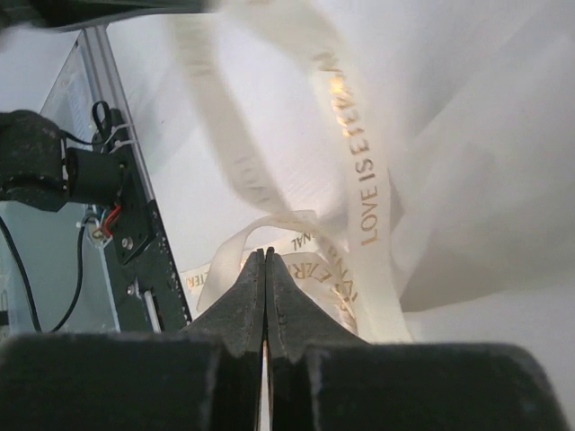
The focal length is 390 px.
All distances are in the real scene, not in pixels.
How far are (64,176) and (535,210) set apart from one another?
0.401m

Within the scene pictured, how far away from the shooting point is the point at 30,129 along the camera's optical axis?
1.171 ft

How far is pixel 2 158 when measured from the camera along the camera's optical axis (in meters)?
0.338

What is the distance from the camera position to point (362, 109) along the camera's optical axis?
26.8 cm

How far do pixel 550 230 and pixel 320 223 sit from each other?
13.3 centimetres

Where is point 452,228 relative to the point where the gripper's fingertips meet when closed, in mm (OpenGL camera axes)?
(102, 10, -74)

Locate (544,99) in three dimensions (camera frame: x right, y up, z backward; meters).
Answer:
(0.131, 0.059, -0.202)

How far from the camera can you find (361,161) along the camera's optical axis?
25.3 cm

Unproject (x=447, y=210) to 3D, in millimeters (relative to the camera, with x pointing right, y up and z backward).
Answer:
(92, 3, -226)

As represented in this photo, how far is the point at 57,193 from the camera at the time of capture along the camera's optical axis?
37.9 cm

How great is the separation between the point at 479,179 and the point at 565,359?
0.097 m

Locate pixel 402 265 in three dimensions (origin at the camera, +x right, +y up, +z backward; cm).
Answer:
(6.9, -3.0, -23.6)

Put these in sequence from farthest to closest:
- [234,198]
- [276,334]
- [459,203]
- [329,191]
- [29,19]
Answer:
[234,198] → [329,191] → [459,203] → [29,19] → [276,334]

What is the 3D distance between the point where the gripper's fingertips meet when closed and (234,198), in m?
0.199

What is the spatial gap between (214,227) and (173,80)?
18.2 centimetres

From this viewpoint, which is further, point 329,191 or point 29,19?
point 329,191

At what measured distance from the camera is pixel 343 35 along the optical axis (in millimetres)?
285

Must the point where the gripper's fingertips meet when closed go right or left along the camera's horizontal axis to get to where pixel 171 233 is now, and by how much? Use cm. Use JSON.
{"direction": "left", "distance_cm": 11.3}

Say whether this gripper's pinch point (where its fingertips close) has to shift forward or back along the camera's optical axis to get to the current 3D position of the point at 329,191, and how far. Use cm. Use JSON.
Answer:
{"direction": "forward", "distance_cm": 12.9}

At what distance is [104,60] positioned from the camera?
533mm

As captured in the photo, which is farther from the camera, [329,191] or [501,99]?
[329,191]

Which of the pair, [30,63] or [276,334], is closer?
[276,334]

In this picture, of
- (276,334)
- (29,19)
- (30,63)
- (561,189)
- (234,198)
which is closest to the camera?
(276,334)

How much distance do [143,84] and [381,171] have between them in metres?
0.343

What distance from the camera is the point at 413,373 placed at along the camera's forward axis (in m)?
0.032

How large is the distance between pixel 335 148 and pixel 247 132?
3.81 inches

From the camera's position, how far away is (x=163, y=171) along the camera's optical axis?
1.370 feet
